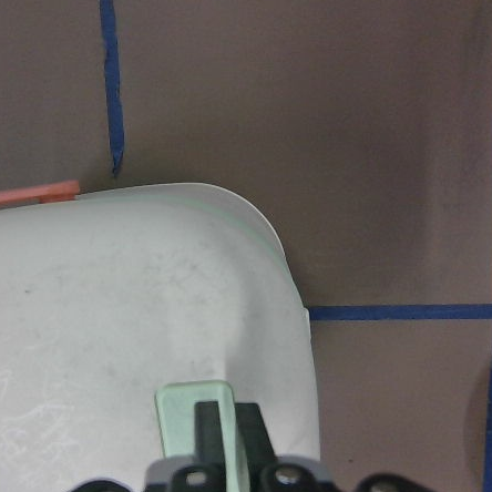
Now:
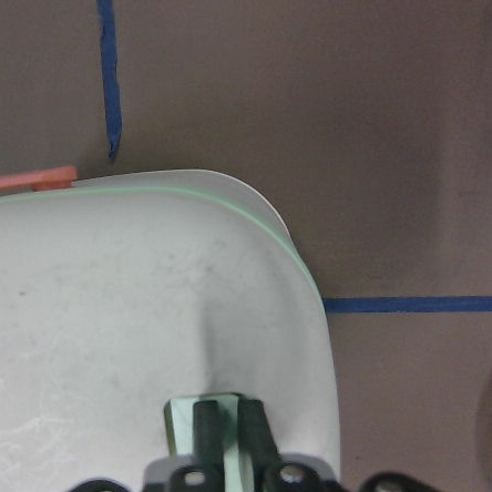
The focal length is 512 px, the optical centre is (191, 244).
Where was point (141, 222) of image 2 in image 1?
[134, 228]
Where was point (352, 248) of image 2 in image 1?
[343, 258]
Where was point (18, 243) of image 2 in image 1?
[25, 247]
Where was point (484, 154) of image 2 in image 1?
[466, 168]
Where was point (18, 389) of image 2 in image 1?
[24, 378]
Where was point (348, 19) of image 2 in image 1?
[335, 43]
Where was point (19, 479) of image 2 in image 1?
[24, 462]
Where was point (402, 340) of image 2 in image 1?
[392, 346]
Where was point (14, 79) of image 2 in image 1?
[24, 99]
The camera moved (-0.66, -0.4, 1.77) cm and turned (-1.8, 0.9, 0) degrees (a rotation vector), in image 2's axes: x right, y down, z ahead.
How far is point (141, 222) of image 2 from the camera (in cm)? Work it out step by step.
Match in image 1: (134, 228)
Lens distortion: small
With the camera's turn undone = (134, 228) rotated by (1.8, -0.9, 0) degrees = (126, 212)
Disparity in x = 126 - 141 = -15 px
Pixels from centre = 126 - 191 = -65 px
Depth = (focal length * move right - pixels from centre * move ahead) / disparity = (512 * (-0.66) - (-65) * 1.77) / (-15) = (-337.92 - (-115.05)) / (-15) = -222.87 / (-15) = 14.9 cm
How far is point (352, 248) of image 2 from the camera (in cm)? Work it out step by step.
Match in image 1: (343, 258)
Lens distortion: small
With the camera's turn undone = (343, 258) rotated by (1.8, -0.9, 0) degrees = (334, 242)
Disparity in x = 334 - 352 = -18 px
Pixels from centre = 334 - 191 = 143 px
Depth = (focal length * move right - pixels from centre * move ahead) / disparity = (512 * (-0.66) - 143 * 1.77) / (-18) = (-337.92 - 253.11) / (-18) = -591.03 / (-18) = 32.8 cm
